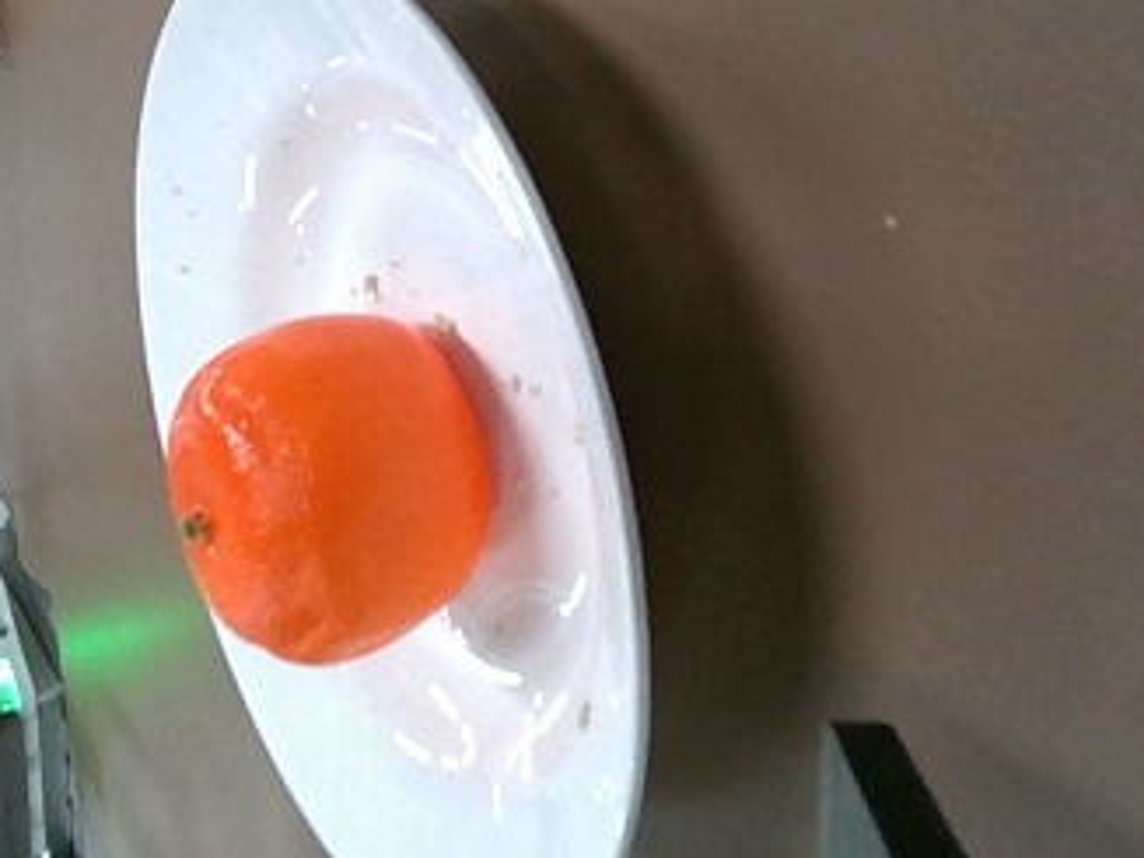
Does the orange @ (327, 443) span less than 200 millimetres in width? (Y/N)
Y
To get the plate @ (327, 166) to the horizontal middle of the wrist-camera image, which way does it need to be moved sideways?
right
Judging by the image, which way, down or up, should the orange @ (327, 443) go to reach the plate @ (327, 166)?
up
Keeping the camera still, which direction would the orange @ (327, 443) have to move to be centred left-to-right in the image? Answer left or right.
right
